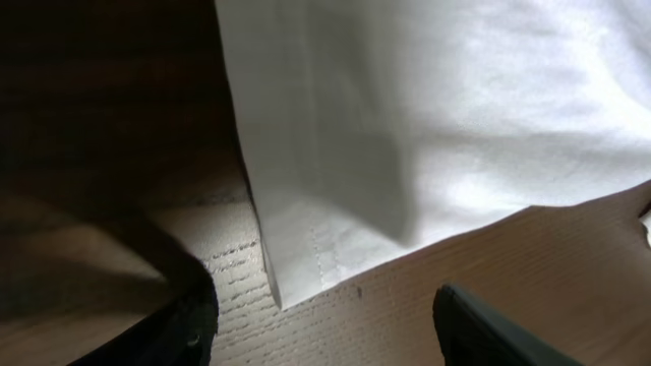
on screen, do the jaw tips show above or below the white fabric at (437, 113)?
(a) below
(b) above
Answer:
a
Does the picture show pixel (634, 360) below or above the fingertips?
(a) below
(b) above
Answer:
a
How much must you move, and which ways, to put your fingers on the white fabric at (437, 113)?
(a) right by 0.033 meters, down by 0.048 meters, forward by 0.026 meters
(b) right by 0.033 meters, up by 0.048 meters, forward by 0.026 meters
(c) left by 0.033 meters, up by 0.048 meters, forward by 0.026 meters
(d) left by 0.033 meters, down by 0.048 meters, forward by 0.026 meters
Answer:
b
